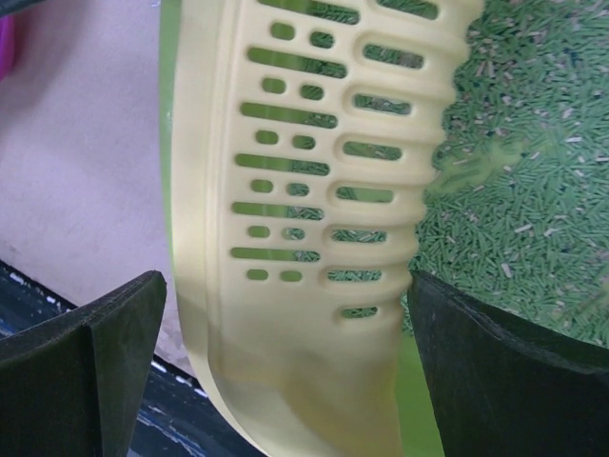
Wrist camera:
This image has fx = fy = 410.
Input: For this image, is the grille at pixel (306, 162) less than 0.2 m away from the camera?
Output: Yep
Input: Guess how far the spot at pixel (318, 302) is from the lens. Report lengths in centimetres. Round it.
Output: 12 cm
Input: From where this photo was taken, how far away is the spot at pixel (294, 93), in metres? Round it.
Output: 0.11 m
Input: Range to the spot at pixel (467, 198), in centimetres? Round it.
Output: 21 cm
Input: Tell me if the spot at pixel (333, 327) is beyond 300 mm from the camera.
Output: Nope
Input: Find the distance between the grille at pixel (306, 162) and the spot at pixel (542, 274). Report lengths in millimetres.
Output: 157 mm
